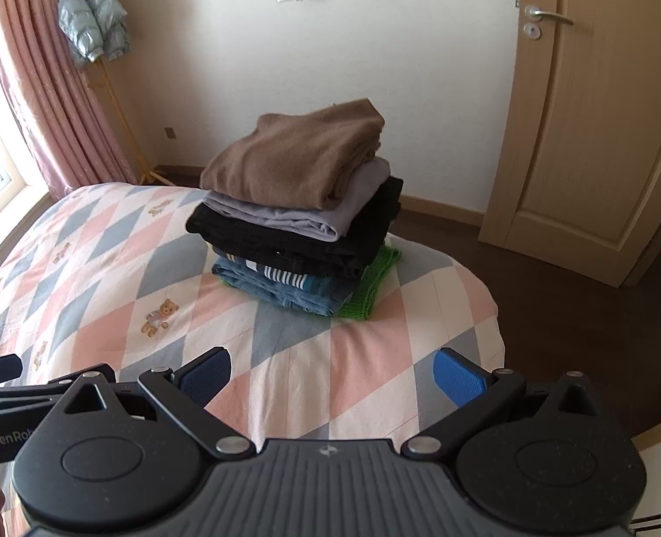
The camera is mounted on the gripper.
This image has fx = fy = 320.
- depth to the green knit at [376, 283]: 53.3 centimeters
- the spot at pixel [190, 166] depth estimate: 203.4 centimeters
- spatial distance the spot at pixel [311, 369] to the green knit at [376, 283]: 17.7 centimeters
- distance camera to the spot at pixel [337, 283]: 43.1 centimeters
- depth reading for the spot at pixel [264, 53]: 123.2 centimeters
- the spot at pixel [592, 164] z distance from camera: 85.5 centimeters
